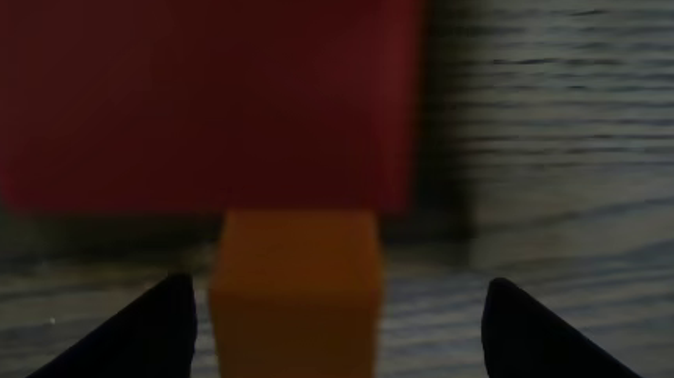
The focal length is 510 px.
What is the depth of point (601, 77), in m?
0.084
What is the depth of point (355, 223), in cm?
8.6
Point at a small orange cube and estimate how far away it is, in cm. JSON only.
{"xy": [297, 297], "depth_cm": 7.5}
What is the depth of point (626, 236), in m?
0.102
